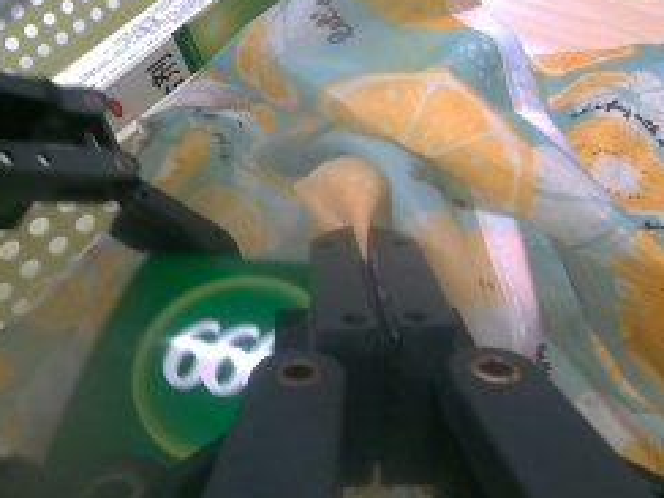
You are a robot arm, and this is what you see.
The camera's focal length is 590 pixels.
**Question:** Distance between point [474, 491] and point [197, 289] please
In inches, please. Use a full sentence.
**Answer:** The distance separating point [474, 491] and point [197, 289] is roughly 5 in.

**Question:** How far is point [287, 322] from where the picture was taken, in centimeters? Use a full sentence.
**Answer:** Looking through the camera, point [287, 322] is about 9 cm away.

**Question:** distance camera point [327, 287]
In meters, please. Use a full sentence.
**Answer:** The depth of point [327, 287] is 0.09 m.

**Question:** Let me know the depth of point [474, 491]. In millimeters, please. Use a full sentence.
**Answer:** The range from the camera to point [474, 491] is 67 mm.

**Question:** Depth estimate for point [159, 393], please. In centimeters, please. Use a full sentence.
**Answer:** The camera is separated from point [159, 393] by 15 cm.

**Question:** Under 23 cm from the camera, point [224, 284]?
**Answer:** Yep.

